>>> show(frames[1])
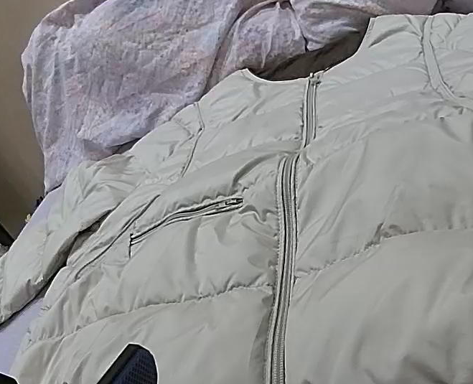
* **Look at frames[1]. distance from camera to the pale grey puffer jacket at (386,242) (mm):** 237
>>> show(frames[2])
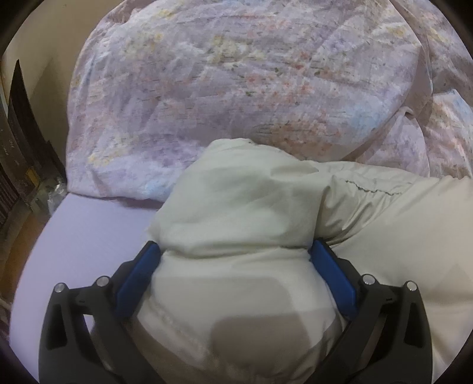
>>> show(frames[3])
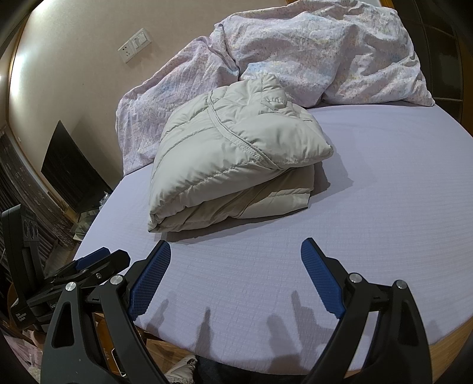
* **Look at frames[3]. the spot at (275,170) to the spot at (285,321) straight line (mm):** 170
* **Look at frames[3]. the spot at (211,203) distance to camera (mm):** 248
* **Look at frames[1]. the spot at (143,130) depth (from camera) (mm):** 736
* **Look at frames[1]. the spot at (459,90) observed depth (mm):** 336
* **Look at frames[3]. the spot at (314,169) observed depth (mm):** 273
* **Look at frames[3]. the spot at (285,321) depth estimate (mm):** 143
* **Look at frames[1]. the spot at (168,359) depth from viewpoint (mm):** 252
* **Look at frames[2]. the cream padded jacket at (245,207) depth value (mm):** 101
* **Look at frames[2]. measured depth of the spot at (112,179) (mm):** 182
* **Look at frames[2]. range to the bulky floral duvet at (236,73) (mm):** 117
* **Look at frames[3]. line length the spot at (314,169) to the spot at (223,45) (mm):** 454
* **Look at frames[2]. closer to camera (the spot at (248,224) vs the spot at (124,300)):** spot at (124,300)
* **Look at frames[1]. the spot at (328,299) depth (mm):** 229
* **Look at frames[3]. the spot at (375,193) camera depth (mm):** 194
